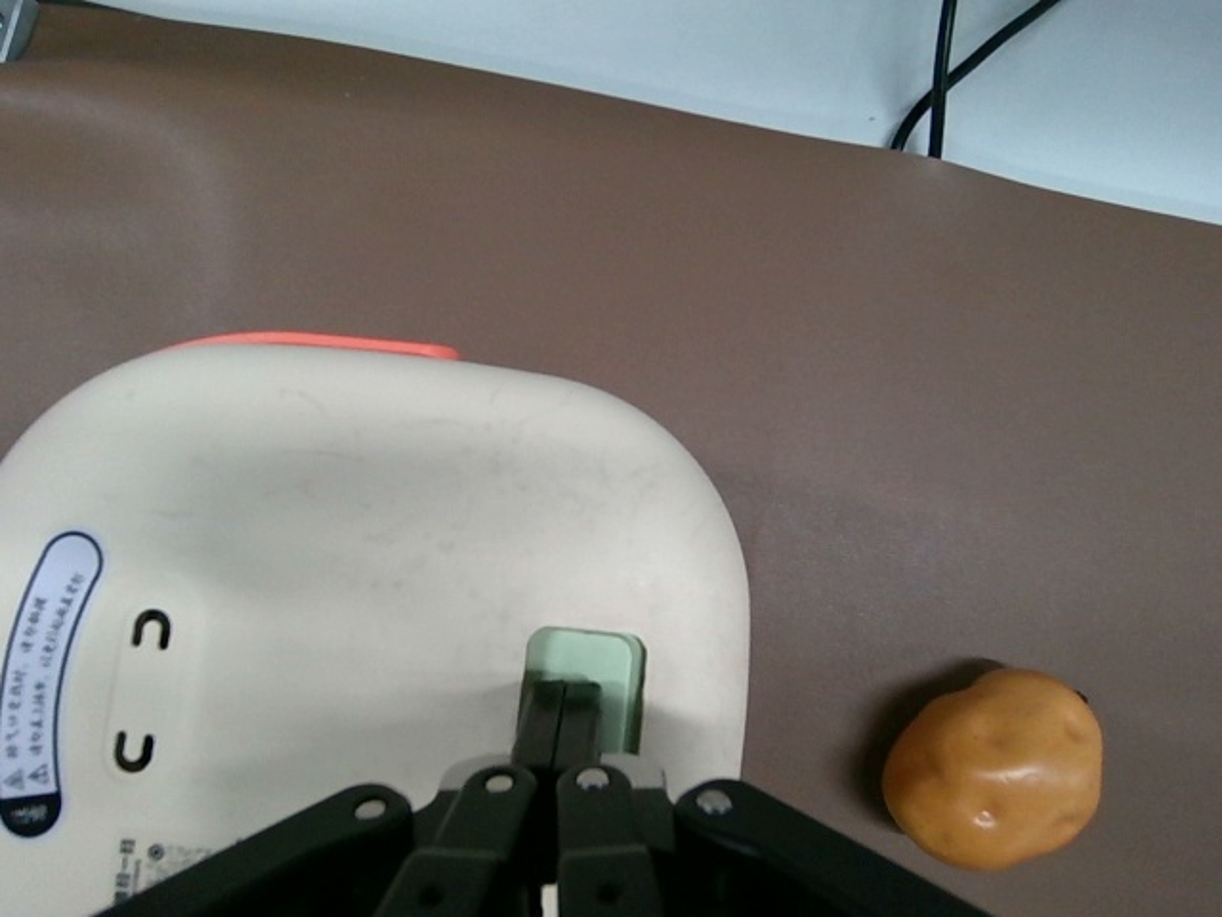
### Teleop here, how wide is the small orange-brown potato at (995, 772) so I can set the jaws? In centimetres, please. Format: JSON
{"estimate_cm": 8.9}

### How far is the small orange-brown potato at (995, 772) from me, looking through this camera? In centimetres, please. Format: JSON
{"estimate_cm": 28.5}

